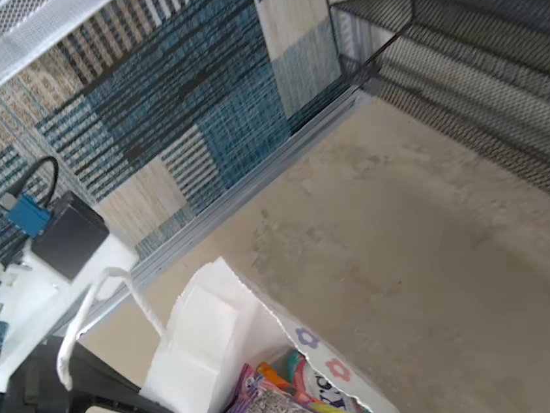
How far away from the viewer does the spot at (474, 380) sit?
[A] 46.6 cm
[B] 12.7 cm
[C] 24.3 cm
A
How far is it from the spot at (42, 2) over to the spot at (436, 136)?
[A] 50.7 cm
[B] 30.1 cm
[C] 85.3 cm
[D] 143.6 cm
A
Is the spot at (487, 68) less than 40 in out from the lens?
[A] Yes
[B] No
A
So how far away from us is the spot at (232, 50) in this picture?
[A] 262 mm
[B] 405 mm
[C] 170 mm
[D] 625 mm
D
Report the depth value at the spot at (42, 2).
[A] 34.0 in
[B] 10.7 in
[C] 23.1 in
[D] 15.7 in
D
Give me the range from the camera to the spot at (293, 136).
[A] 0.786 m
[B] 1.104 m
A
